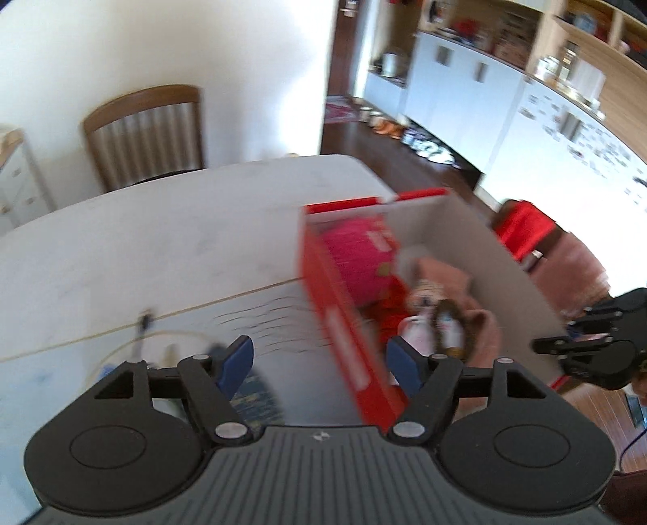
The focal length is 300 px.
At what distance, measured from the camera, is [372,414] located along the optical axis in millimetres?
242

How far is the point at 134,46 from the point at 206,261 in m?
0.932

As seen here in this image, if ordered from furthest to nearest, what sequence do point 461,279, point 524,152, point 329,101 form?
point 329,101, point 524,152, point 461,279

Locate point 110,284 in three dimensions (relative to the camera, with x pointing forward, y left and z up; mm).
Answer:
(344, 288, -21)

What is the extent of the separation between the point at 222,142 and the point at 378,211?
3.429 ft

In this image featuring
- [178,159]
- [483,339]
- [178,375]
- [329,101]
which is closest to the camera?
[178,375]

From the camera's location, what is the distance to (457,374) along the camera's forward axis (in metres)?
0.082

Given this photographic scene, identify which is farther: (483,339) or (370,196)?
(370,196)

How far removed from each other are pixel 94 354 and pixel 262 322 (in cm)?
21.9

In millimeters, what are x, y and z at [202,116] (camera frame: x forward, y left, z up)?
(926, 420, 548)

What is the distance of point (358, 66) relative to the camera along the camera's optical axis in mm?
2491

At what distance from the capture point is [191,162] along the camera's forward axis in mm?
1061

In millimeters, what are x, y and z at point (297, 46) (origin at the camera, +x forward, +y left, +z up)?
(946, 90, 870)

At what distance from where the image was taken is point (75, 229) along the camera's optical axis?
398 mm

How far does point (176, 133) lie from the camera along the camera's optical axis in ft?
3.115

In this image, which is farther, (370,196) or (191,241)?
(370,196)

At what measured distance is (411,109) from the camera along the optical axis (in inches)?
88.11

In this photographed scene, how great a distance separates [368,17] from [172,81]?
226.0 centimetres

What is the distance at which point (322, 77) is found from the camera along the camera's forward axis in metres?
1.101

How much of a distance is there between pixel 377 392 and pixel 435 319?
0.118 meters

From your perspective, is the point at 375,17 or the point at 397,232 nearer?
the point at 397,232

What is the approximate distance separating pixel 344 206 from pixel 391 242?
0.213ft

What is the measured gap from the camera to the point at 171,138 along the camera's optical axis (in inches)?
37.71
